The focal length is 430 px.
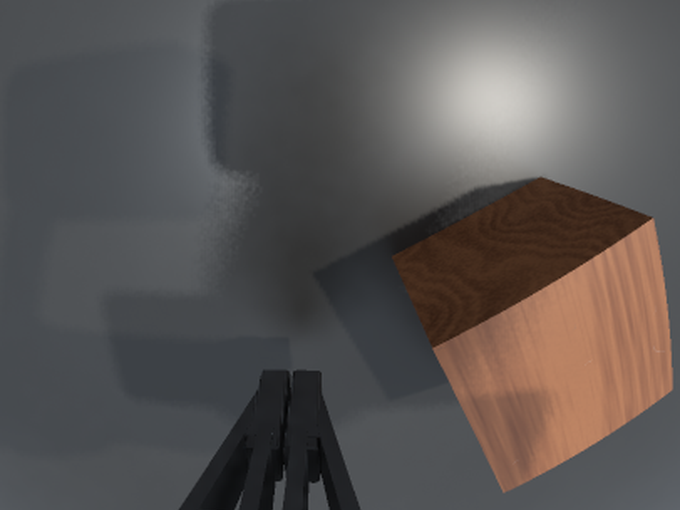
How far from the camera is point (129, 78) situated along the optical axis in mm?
93

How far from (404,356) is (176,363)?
0.221 feet

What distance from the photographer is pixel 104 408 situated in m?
0.13

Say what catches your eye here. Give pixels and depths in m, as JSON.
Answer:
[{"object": "cube", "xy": [545, 322], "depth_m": 0.067}]

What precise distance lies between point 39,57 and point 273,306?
0.319 feet

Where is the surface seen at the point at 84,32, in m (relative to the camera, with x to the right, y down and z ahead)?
(-0.068, -0.058, 0.088)

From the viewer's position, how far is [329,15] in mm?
91

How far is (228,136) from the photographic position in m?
0.10

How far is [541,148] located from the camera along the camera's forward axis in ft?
0.34

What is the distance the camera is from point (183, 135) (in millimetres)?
99

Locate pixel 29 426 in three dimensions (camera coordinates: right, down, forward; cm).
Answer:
(-12.2, 7.1, 13.0)

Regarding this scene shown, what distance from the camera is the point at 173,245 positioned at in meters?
0.11

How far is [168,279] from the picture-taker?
111 mm
